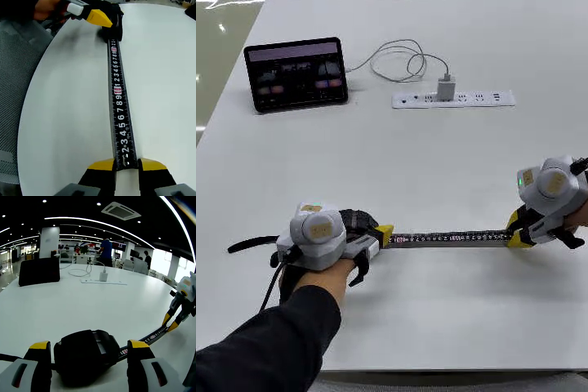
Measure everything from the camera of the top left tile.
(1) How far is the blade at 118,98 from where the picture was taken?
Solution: About 0.15 m from the camera.
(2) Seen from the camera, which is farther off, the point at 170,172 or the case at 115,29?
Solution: The more distant is the case at 115,29.
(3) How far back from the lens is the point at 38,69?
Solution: 0.26 m.
